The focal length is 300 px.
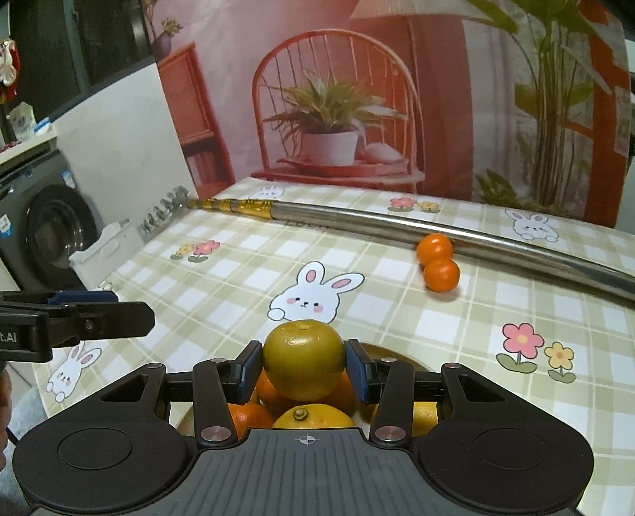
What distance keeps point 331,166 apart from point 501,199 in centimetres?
41.3

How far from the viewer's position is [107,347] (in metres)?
0.291

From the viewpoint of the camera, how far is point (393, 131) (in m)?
0.571

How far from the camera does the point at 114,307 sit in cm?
12.9

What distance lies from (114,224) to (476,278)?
150.5 centimetres

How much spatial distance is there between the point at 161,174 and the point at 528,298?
4.851 feet

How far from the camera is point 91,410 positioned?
0.180 ft

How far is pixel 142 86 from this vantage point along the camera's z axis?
1003mm

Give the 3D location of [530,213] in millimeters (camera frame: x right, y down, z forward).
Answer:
(345, -99, 353)

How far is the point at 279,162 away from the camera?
75.7 centimetres

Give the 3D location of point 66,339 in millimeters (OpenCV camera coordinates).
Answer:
(-107, 27, 99)

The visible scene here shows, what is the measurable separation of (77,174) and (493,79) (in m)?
1.729

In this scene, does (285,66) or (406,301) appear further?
(285,66)

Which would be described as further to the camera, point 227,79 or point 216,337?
point 227,79

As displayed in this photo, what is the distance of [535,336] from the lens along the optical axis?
198 millimetres

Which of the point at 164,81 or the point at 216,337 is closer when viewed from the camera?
the point at 216,337

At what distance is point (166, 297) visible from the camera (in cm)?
34.6

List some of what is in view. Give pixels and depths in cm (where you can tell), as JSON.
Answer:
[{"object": "lemon", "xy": [314, 415], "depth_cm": 12.8}, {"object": "washing machine", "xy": [44, 234]}, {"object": "yellow-green round fruit", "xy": [304, 359], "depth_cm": 13.0}, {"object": "wooden bowl", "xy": [381, 349], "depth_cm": 19.8}]
